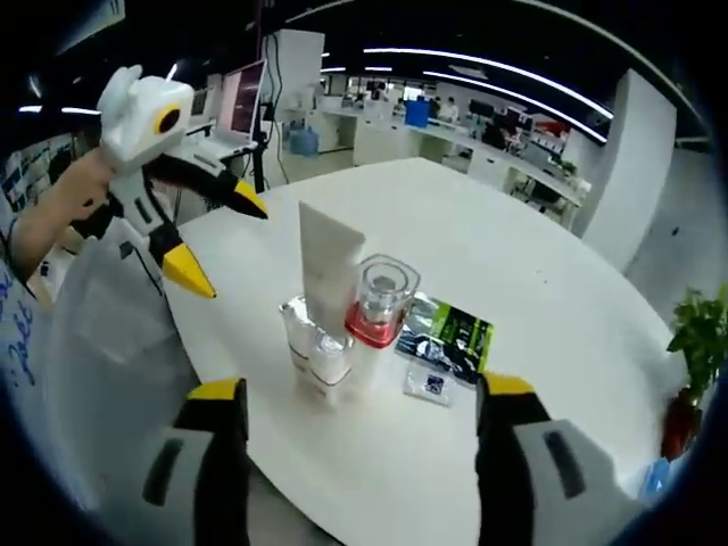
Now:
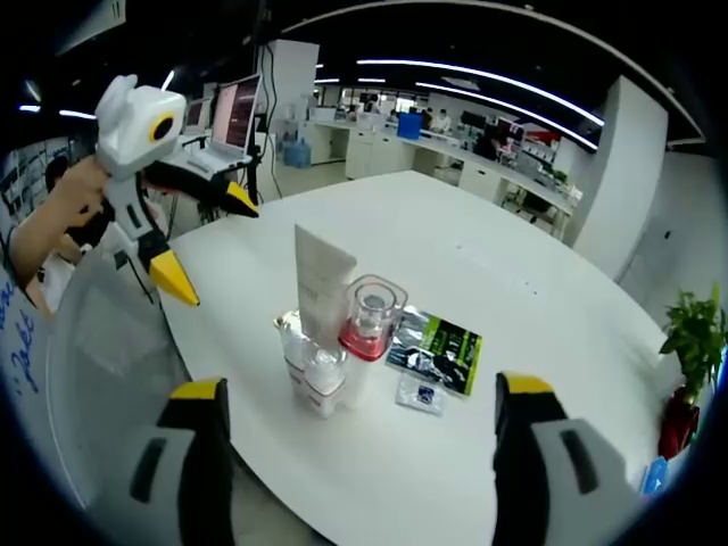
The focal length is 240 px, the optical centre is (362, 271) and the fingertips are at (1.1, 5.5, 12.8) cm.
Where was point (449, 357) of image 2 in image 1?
[460, 345]
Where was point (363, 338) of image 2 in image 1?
[372, 323]
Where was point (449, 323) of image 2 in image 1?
[460, 310]
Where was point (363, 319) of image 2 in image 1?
[372, 301]
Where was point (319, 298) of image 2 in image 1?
[324, 280]
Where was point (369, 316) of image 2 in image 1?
[378, 299]
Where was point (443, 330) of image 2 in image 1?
[453, 317]
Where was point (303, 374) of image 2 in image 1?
[307, 362]
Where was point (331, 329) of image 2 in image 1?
[338, 313]
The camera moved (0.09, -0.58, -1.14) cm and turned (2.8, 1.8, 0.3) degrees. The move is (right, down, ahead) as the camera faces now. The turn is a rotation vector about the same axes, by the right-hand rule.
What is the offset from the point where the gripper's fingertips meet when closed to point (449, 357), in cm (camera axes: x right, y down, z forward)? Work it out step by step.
Same point in image 1: (460, 345)
Lens distortion: small
Without the rotation = (460, 345) rotated by (-2.8, -1.8, -0.3) degrees = (453, 357)
Shift in x = 453 − 449 = 4 px, too small to triangulate
Depth ≈ 30.8 cm
Right of the camera ≈ 12.4 cm
Down from the camera ≈ 12.1 cm
From the fingertips = (right, down, depth) − fingertips = (12.4, 12.1, 30.8) − (1.1, 5.5, 12.8) = (11.3, 6.6, 18.0) cm
Is that point where the fingertips would close? no
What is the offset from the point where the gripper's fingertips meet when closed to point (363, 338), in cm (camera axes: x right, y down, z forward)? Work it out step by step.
Same point in image 1: (372, 323)
Lens distortion: small
Without the rotation = (372, 323) rotated by (-2.8, -1.8, -0.3) degrees = (365, 335)
Shift in y = 335 − 338 = -3 px, too small to triangulate
Depth ≈ 16.8 cm
Right of the camera = (x − centre x) × depth / focal length = (363 − 362) × 16.8 / 240 = 0.1 cm
Down from the camera = (y − centre y) × depth / focal length = (338 − 271) × 16.8 / 240 = 4.7 cm
From the fingertips = (right, down, depth) − fingertips = (0.1, 4.7, 16.8) − (1.1, 5.5, 12.8) = (-1.0, -0.8, 4.0) cm
Is that point where the fingertips would close? no
